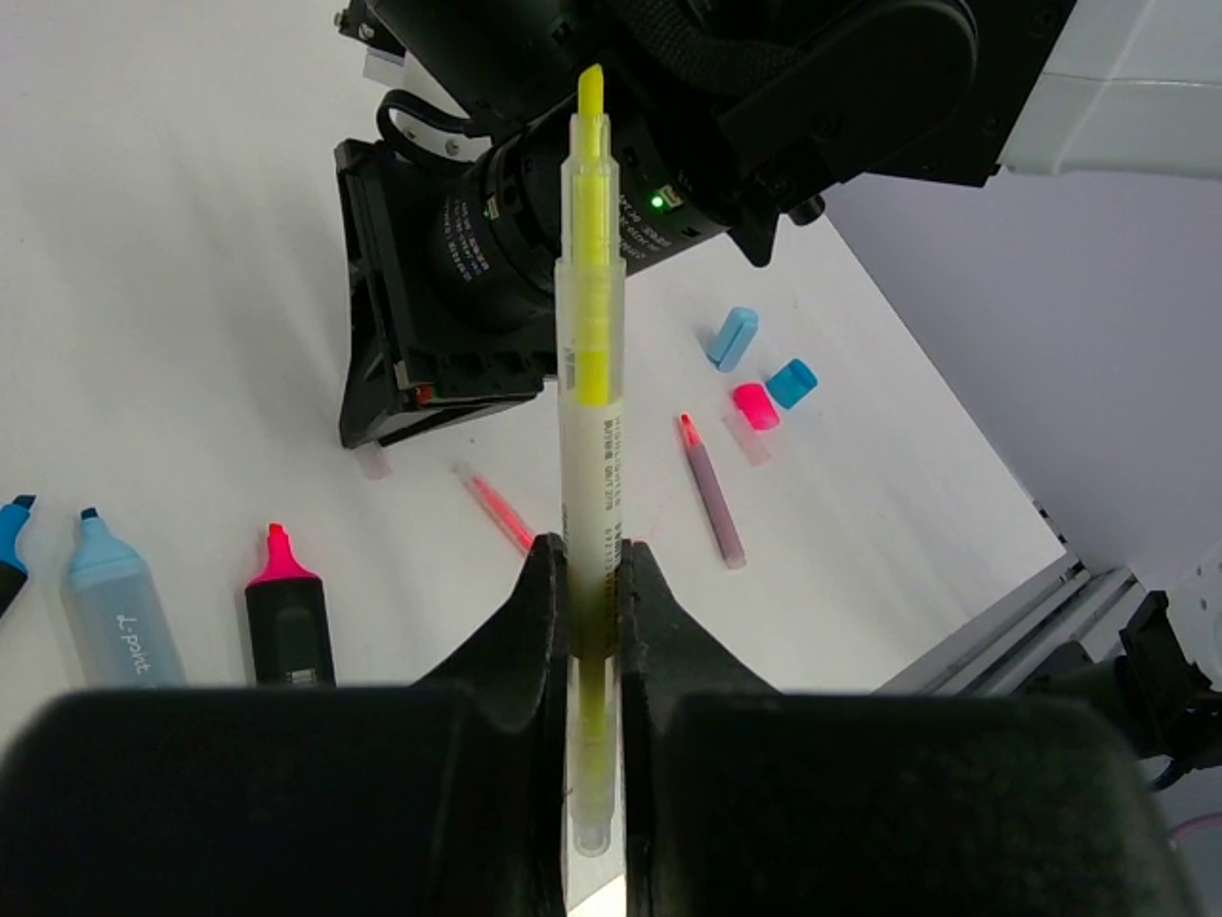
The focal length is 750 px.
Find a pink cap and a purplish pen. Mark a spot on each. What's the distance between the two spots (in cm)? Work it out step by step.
Pink cap: pixel (758, 405), depth ≈ 51.5 cm
Purplish pen: pixel (711, 493), depth ≈ 44.9 cm
Difference in the image plane ≈ 7.2 cm
Depth difference = 51.5 − 44.9 = 6.6 cm
Straight-line distance = √(difference in the image plane² + depth difference²) = √(7.2² + 6.6²) = 9.8 cm
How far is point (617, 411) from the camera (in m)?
0.116
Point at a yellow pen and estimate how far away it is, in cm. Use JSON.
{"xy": [594, 325], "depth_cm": 10.8}
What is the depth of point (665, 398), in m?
0.485
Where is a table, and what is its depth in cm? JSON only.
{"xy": [174, 230], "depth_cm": 35.1}
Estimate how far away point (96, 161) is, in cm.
34.8
